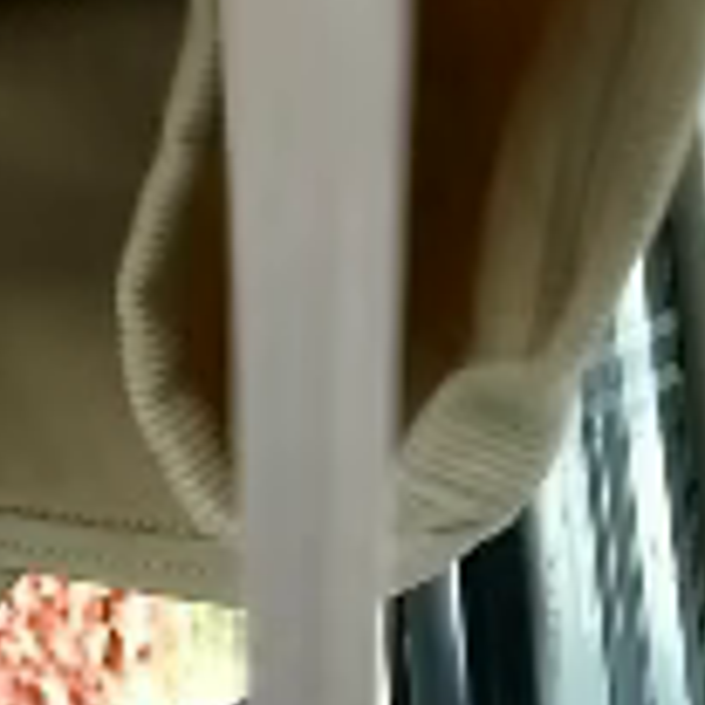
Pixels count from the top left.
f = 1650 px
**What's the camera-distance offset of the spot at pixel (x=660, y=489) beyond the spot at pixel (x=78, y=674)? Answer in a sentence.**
Measured from the camera, the spot at pixel (x=660, y=489) sits behind the spot at pixel (x=78, y=674) by 4.3 cm.

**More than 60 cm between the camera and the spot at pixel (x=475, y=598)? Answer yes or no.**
No

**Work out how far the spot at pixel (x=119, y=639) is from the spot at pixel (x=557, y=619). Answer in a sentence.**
As the crow flies, the spot at pixel (x=119, y=639) to the spot at pixel (x=557, y=619) is 8.4 cm.

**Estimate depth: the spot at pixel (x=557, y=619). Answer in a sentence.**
The spot at pixel (x=557, y=619) is at a depth of 31.0 cm.

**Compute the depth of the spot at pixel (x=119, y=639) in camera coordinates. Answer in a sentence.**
Along the camera's viewing axis, the spot at pixel (x=119, y=639) is 28.1 cm out.

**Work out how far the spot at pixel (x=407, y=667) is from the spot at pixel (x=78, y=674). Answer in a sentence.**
A string stretched from the spot at pixel (x=407, y=667) to the spot at pixel (x=78, y=674) would measure 6.1 cm.

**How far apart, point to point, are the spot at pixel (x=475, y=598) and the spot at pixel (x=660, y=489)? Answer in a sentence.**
Between the spot at pixel (x=475, y=598) and the spot at pixel (x=660, y=489), the distance is 4.3 cm.

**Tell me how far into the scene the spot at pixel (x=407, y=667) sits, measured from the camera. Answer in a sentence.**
The depth at the spot at pixel (x=407, y=667) is 30.0 cm.

